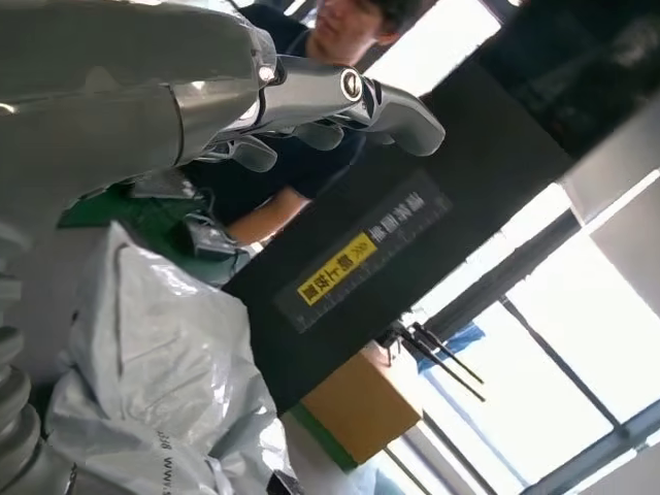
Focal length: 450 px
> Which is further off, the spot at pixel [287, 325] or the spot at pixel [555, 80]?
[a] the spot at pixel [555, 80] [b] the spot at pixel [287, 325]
b
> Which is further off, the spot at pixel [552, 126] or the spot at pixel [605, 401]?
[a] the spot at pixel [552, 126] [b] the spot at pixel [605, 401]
b
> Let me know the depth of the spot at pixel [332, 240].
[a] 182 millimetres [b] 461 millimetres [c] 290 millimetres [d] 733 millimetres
b
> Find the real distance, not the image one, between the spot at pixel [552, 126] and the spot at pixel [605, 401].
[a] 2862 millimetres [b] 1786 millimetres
a
